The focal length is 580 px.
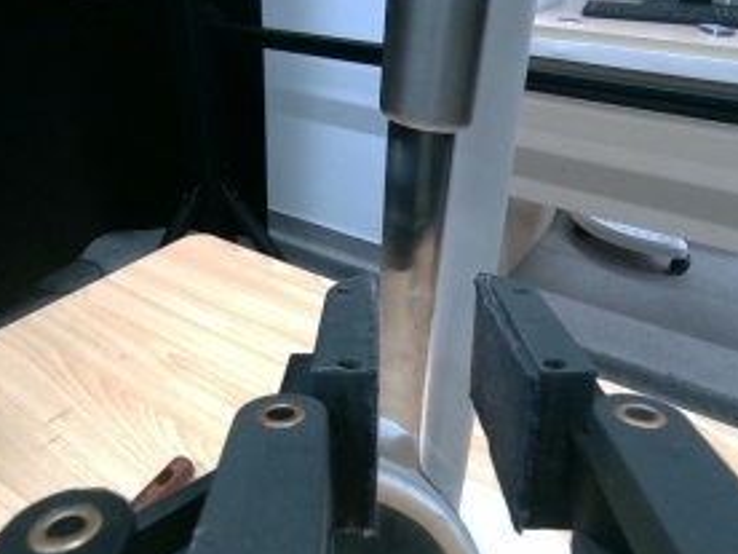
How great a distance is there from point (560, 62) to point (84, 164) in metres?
1.12

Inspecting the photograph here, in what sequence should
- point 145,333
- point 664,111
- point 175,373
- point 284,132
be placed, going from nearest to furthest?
point 175,373, point 145,333, point 664,111, point 284,132

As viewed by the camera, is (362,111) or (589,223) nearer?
(362,111)

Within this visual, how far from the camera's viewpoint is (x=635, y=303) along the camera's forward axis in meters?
1.63

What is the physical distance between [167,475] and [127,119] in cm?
130.7

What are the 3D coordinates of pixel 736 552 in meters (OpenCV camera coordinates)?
(0.031, 0.023, 0.048)

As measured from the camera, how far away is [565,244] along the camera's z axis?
1917mm

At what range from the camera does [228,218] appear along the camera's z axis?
5.359 ft

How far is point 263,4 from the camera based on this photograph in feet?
5.31

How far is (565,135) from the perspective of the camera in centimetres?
135.3

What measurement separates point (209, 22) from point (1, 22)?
0.43 metres

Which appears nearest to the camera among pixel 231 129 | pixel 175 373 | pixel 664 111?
pixel 175 373

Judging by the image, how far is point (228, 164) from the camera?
1.63m

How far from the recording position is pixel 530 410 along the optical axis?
7.4 cm

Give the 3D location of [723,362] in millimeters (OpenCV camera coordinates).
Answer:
(872, 211, 1405)

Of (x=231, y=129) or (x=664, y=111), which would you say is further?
(x=231, y=129)

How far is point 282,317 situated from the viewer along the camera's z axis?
56.8 cm

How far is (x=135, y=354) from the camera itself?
20.36 inches

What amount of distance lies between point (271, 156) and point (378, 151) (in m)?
0.40

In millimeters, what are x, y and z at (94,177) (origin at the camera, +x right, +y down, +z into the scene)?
(-686, -248, 1466)

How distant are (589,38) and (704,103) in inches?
15.01

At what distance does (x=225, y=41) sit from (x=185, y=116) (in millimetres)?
209
